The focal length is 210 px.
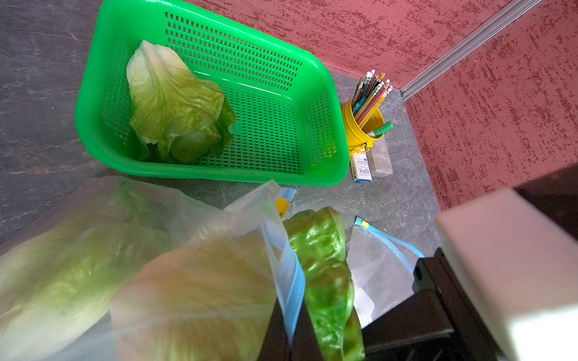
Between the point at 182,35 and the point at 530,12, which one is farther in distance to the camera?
the point at 530,12

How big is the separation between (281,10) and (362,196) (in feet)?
1.440

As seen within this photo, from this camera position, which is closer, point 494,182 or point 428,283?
point 428,283

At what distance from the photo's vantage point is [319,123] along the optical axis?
1.453ft

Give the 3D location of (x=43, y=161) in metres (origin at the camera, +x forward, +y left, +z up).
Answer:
(0.267, 0.311, 0.023)

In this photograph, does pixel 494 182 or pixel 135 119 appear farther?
pixel 494 182

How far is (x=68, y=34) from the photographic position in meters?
0.324

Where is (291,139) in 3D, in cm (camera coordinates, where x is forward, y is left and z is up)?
(45.7, -0.5, 8.3)

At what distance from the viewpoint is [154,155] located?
291mm

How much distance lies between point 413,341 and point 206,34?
0.441 m

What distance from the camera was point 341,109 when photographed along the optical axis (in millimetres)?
442

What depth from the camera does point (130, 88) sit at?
280 millimetres

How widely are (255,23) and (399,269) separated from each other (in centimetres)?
62.9

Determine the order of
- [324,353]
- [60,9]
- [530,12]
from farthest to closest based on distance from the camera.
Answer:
[530,12]
[60,9]
[324,353]

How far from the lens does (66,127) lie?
0.288 metres

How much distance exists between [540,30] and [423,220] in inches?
20.76

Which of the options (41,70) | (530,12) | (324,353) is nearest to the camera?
(324,353)

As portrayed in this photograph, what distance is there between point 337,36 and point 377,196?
403 millimetres

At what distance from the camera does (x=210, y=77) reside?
40.9 cm

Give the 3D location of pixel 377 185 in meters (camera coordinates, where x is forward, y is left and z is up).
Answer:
(0.551, -0.232, -0.013)

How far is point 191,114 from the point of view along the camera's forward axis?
26.1cm

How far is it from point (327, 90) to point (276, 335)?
43.4cm

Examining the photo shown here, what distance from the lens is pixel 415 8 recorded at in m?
0.509
